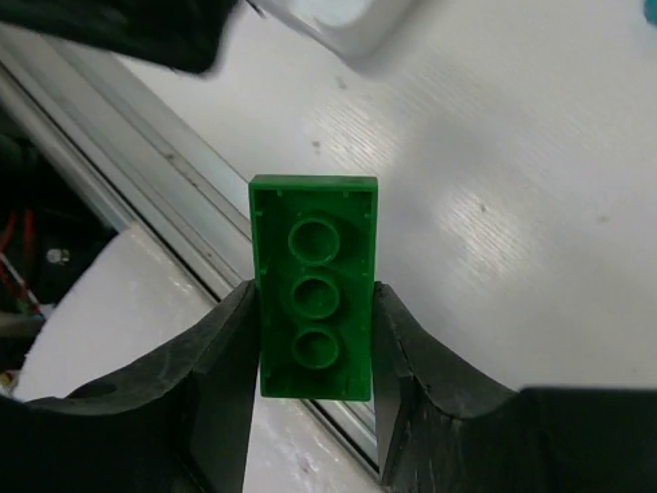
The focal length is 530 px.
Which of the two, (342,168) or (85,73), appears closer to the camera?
(342,168)

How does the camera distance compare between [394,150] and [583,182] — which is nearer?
[583,182]

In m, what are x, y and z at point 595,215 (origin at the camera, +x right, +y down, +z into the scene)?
(0.134, -0.016, 0.259)

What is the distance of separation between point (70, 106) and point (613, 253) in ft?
1.24

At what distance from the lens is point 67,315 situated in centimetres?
34.4

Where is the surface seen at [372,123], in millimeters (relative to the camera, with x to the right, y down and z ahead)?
(25, -72, 305)

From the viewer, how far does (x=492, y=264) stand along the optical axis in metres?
0.27

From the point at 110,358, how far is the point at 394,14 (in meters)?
0.27

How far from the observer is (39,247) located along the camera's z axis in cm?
36.0

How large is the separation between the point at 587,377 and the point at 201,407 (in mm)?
222

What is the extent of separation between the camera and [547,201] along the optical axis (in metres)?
0.27

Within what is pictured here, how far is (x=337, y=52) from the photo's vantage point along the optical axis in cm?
31.6

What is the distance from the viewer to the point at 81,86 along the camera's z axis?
392 millimetres

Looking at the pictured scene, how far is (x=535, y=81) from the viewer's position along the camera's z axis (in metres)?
0.28

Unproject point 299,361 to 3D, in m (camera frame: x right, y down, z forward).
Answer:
(-0.008, 0.031, 0.144)

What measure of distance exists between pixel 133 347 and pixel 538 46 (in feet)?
0.96

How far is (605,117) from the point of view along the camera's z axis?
10.40 inches

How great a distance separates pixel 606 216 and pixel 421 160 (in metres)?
0.10

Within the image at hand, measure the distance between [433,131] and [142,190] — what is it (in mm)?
201

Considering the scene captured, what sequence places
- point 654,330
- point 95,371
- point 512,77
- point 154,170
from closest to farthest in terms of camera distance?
point 654,330 → point 512,77 → point 95,371 → point 154,170

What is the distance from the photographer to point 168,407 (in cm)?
6.9

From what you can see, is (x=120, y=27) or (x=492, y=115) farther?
(x=492, y=115)

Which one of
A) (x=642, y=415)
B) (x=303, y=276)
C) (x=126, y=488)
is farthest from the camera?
(x=303, y=276)
